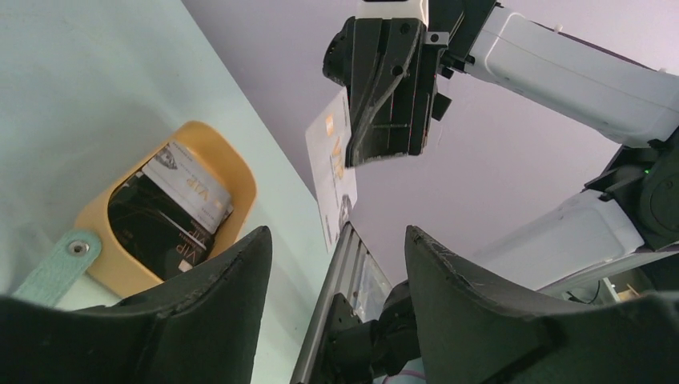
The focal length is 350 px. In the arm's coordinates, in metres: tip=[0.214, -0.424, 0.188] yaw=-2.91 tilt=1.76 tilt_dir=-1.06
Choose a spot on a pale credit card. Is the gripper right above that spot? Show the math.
Pale credit card: at (328, 132)
Going straight down, the gripper lands at: (85, 370)
Gap right in the picture: about -0.023 m (measured parallel to the ground, though from here the point appears right of the landing spot)
Gap up in the picture: about 0.055 m
Picture right, in the arm's axes = (cos(yaw), sin(yaw)) = (cos(-2.91), sin(-2.91)) = (-0.973, -0.230)
Picture up, in the arm's axes = (-sin(yaw), cos(yaw)) = (0.230, -0.973)
Move = gap right * picture right + gap up * picture up = -0.023 * (-0.973, -0.230) + 0.055 * (0.230, -0.973) = (0.035, -0.048) m
New position = tip + move = (0.214, -0.424) + (0.035, -0.048) = (0.249, -0.472) m
Length of the move = sqrt(0.035^2 + (-0.048)^2) = 0.059 m
Lined up (within 0.02 m)? 0.059 >= 0.02, so no
